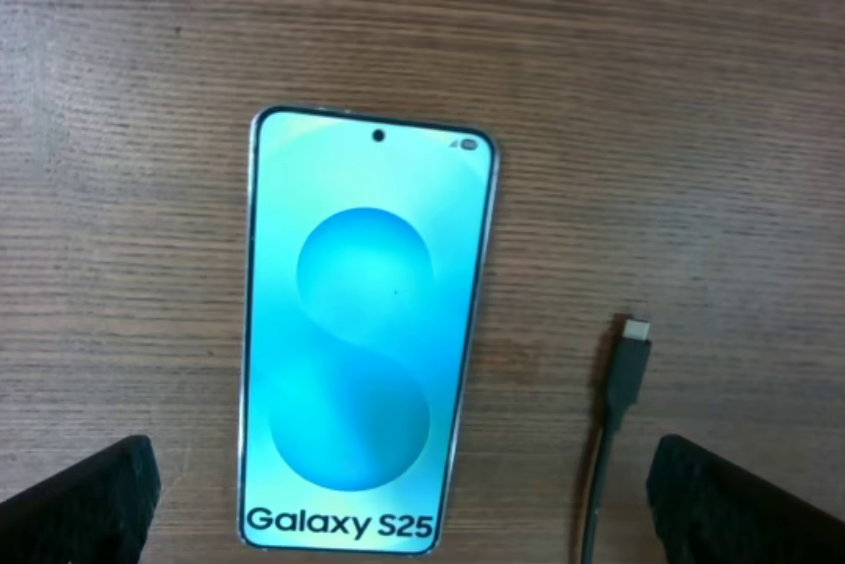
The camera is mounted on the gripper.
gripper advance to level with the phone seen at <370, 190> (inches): 2.9
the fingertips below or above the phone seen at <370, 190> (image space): below
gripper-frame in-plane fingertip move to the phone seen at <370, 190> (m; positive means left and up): (0.010, 0.032)
